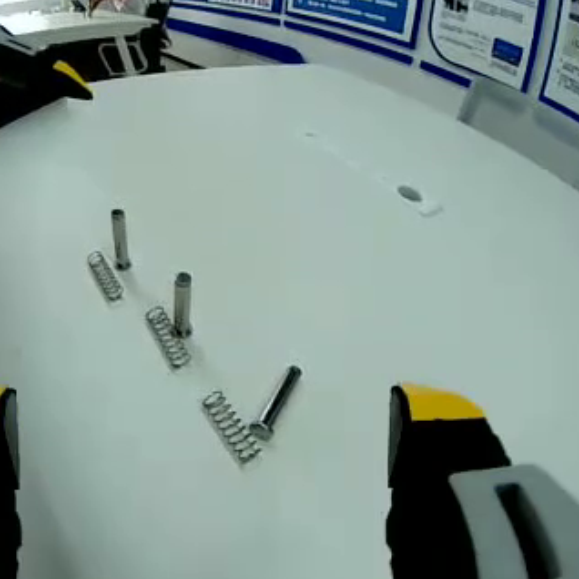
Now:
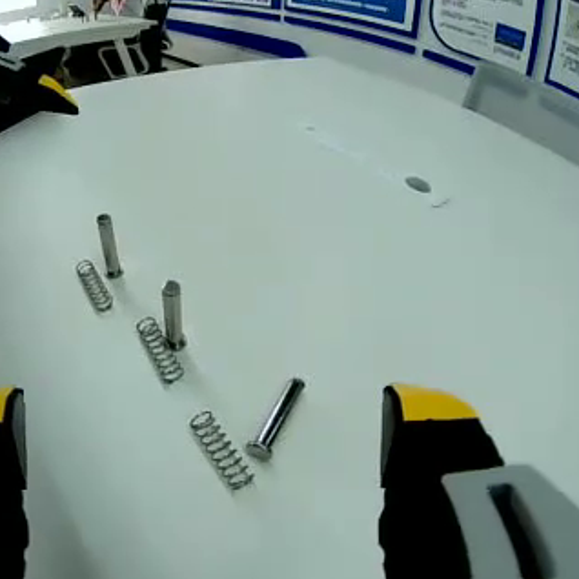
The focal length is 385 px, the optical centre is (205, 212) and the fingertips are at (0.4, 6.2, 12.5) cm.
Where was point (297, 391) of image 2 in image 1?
[294, 378]
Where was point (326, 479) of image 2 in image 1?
[323, 458]
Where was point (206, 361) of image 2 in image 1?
[212, 348]
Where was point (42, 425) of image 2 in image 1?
[54, 407]
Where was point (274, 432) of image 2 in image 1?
[273, 414]
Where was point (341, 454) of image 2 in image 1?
[336, 436]
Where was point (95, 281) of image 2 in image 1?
[106, 272]
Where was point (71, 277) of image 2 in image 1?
[83, 267]
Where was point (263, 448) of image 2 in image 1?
[265, 428]
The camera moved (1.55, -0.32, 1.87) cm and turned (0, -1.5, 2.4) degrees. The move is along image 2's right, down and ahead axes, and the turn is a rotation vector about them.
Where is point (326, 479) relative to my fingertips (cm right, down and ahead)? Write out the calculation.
Same point in image 1: (323, 458)
Lens distortion: too large to triangulate
Depth by eye ~ 17.4 cm
Right of the camera ~ 7.0 cm
Down from the camera ~ 15.4 cm
Offset = (right, down, depth) - fingertips = (7.0, 15.4, 17.4) - (0.4, 6.2, 12.5) = (6.6, 9.2, 4.9) cm
Is that point where the fingertips would close? no
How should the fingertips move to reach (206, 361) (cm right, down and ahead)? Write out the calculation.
Same point in image 1: (212, 348)
Lens distortion: small
Without the rotation = (212, 348) rotated by (0, 1.5, -2.4) degrees = (228, 348)
Disparity in x = 228 - 206 = 22 px
Pixels from centre = 228 - 205 = 23 px
Depth = (focal length * move right - pixels from centre * move ahead) / disparity = (385 * 1.55 - 23 * 1.87) / 22 = (596.75 - 43.01) / 22 = 553.74 / 22 = 25.2 cm
Right of the camera ~ 0.1 cm
Down from the camera ~ 10.3 cm
Offset = (right, down, depth) - fingertips = (0.1, 10.3, 25.2) - (0.4, 6.2, 12.5) = (-0.3, 4.1, 12.7) cm
Is that point where the fingertips would close? no
